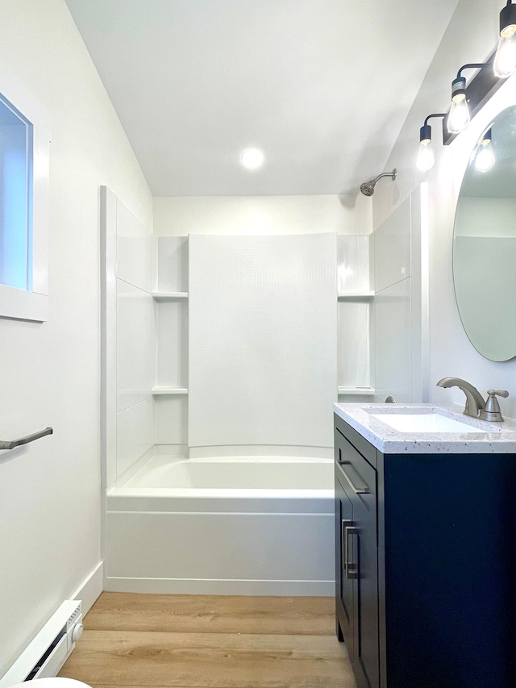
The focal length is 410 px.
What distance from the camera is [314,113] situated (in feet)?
7.57

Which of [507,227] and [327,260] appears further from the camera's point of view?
[327,260]

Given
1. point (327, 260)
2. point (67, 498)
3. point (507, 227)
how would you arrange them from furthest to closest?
point (327, 260), point (67, 498), point (507, 227)

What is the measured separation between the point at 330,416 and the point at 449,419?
1397 mm

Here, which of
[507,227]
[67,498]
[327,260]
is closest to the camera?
[507,227]

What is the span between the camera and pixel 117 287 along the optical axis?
2.21 meters

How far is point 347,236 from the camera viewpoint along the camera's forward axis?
2930mm

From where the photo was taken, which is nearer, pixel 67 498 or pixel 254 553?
pixel 67 498

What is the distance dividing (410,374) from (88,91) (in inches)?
82.2

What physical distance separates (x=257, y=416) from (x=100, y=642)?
156cm

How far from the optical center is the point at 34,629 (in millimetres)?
1417

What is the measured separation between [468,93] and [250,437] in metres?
2.27

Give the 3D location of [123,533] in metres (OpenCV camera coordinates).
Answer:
(-0.66, 0.93, 2.00)

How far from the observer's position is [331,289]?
2.85 m

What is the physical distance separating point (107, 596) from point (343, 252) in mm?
2511

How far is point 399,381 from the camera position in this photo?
2.29 m

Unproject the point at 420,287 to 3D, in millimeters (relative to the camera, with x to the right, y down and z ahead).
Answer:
(796, -277, 1992)

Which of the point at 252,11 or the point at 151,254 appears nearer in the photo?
the point at 252,11

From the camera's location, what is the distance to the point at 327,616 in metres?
1.81

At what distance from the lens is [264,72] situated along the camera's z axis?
2.06 m

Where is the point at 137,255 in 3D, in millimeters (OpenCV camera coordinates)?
(-759, -558, 2559)

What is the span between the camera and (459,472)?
96 centimetres

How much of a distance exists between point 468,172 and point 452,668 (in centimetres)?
155
